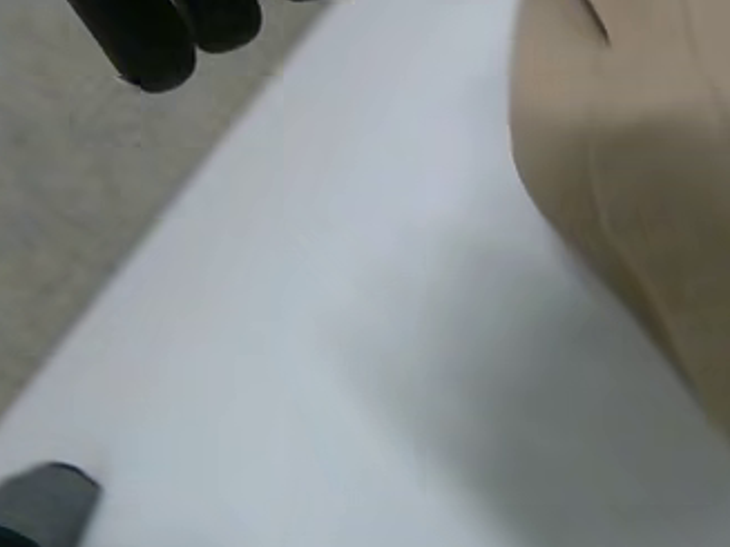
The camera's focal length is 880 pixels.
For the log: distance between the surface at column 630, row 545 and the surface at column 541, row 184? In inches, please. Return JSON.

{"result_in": 5.2}

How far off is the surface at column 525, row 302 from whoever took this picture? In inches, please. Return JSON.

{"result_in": 10.9}

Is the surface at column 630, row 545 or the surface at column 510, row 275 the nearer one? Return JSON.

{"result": "surface at column 630, row 545"}

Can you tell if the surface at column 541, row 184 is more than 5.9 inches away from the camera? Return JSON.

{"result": true}

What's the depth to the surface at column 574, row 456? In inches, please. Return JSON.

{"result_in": 9.1}

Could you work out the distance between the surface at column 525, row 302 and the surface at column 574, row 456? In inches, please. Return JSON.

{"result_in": 2.4}

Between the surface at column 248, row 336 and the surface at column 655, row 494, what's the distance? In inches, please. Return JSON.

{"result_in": 8.9}

